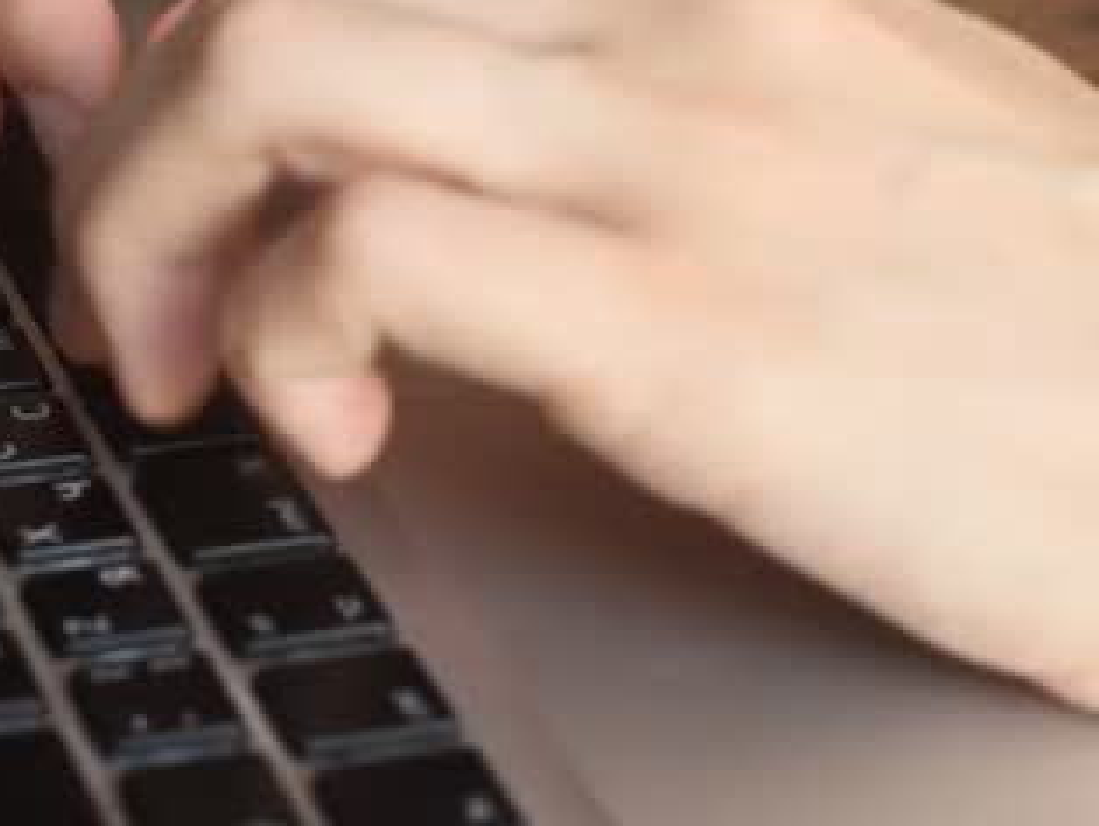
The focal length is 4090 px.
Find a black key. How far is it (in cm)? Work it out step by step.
Pixel: (355, 705)
Edges: (264, 701), (446, 705)
Apparent span = sqrt((446 - 264)**2 + (705 - 701)**2) = 182 px
True span ~ 1.6 cm
Distance = focal length * true span / apparent span = 4090 * 1.6 / 182 = 36.0 cm
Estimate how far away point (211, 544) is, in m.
0.381
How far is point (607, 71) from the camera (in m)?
0.374
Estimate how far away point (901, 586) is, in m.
0.373
